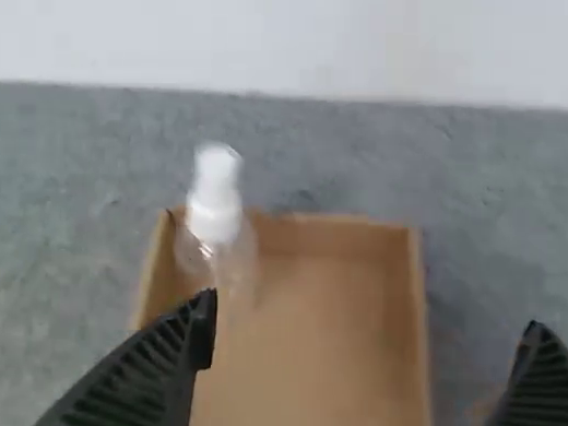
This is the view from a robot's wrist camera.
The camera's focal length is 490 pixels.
How far is point (x=120, y=160) from where the picture was taken? (in cm)
45.1 cm.
Tell me: point (x=469, y=424) or point (x=334, y=251), which is nearer the camera?
Point (x=469, y=424).
In this picture, how far from the camera is point (x=393, y=114)? (in cm)
49.6 cm.
Tell me the distance from the camera to point (x=140, y=89). (in cm)
50.4 cm.
depth from camera for point (x=116, y=74)
(in cm)
50.2 cm.
